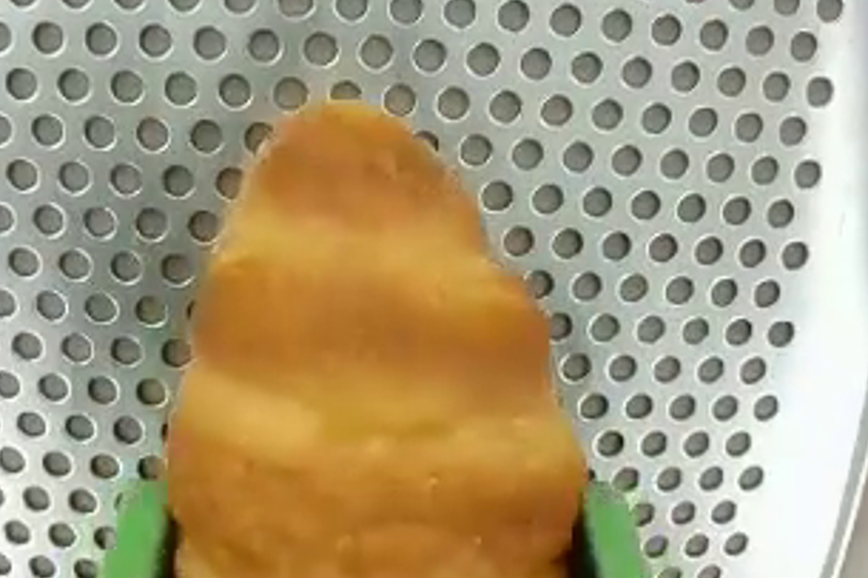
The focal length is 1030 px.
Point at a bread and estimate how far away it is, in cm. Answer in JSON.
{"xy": [371, 451], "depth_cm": 11.9}
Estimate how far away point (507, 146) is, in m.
0.157
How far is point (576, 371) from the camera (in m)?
0.168
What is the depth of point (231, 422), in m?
0.122
